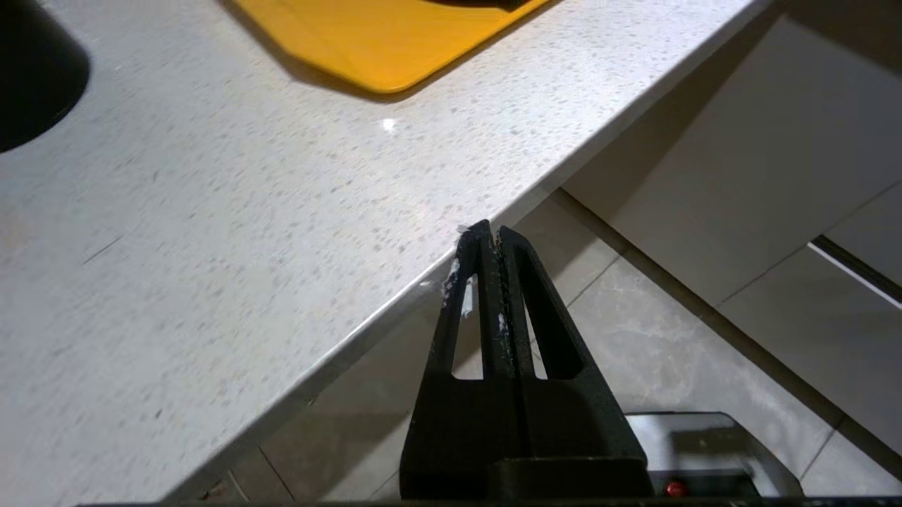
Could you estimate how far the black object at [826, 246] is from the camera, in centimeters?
That's 73.9 cm.

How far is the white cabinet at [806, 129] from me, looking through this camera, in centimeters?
Somewhere near 64.6 cm.

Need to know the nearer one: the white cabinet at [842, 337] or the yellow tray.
The yellow tray, by the look of it.

